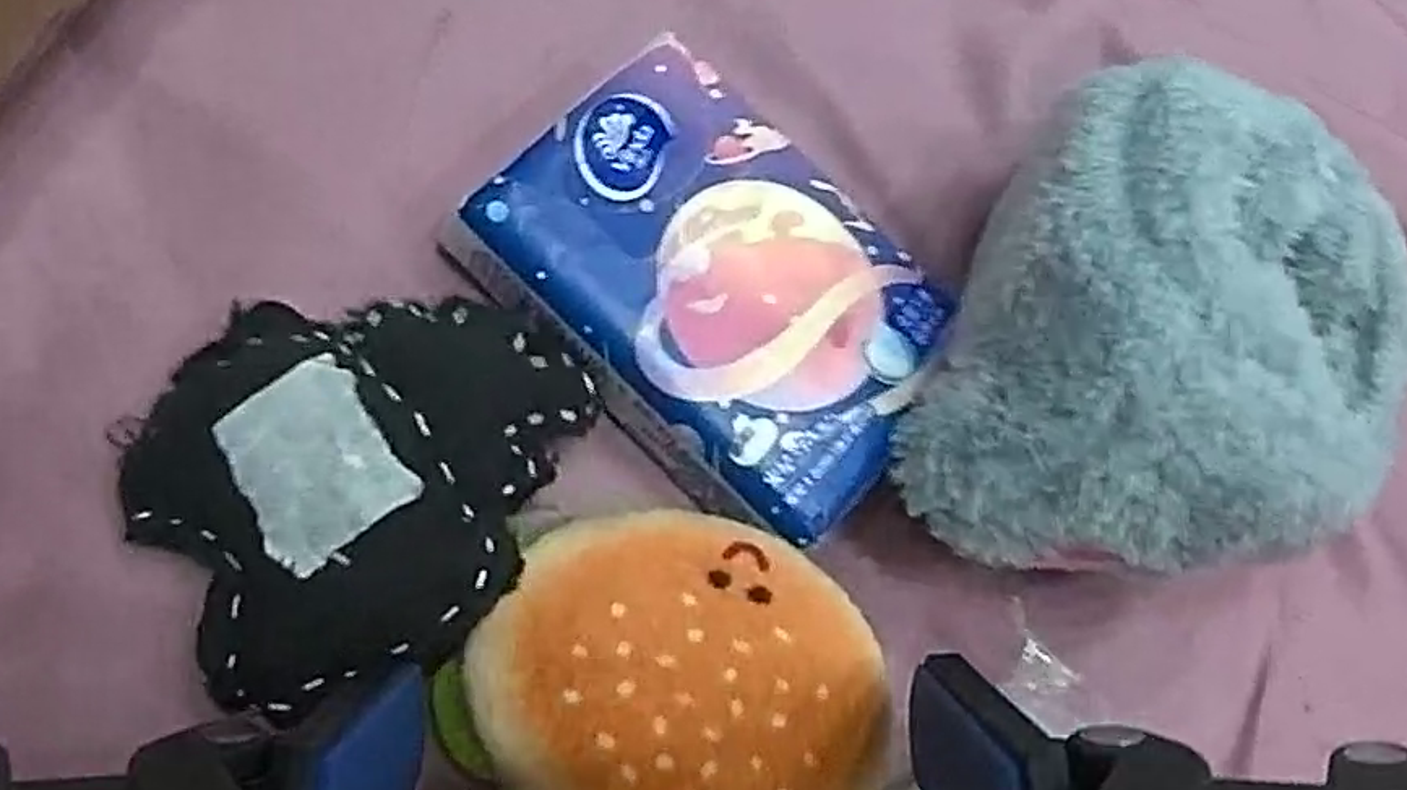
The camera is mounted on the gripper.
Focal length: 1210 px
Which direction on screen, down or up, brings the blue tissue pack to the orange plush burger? down
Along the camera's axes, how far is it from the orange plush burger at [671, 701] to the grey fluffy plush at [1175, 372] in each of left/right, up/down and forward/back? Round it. 7 centimeters right / 4 centimeters up / 1 centimeter forward
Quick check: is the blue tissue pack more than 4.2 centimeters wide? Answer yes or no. yes
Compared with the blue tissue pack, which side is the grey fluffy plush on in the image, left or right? right
